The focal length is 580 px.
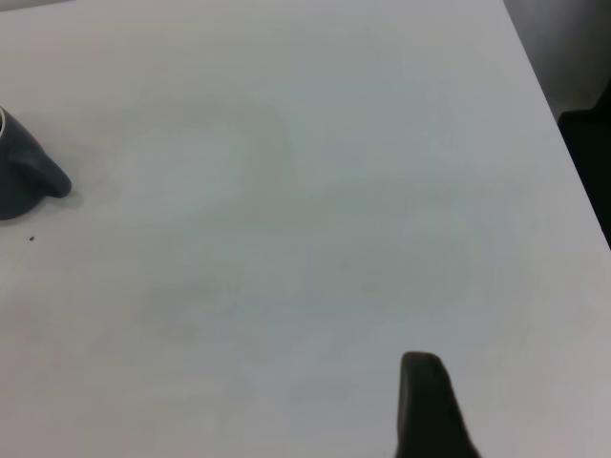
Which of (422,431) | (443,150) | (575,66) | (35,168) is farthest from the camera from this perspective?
(575,66)

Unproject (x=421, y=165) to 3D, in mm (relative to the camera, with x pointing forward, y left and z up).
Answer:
(571, -119, 67)

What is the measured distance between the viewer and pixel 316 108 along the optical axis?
2.013 feet

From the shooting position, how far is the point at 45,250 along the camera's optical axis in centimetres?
54.4

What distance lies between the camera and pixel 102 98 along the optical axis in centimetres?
63.5

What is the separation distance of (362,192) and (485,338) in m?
0.175

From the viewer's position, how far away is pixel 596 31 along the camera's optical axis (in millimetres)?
939

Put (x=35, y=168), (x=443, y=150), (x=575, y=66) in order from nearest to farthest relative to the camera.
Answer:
1. (x=35, y=168)
2. (x=443, y=150)
3. (x=575, y=66)

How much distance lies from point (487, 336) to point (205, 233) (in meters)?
0.265

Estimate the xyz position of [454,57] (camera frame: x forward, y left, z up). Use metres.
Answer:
(0.639, -0.169, 0.193)

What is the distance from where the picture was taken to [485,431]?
446 millimetres

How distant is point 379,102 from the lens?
0.613 m

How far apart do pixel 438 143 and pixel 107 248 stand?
33.7 centimetres

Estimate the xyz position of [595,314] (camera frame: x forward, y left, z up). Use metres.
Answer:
(0.487, -0.245, -0.067)

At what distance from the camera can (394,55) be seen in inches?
25.39

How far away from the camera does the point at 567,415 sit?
449mm

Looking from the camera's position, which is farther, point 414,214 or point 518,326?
point 414,214

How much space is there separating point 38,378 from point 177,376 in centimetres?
11.5

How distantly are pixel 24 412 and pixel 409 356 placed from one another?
31.4 cm

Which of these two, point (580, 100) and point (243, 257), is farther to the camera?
point (580, 100)

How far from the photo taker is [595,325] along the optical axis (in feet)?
1.582

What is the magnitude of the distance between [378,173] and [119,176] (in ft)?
0.843

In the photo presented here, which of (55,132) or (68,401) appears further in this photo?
(55,132)
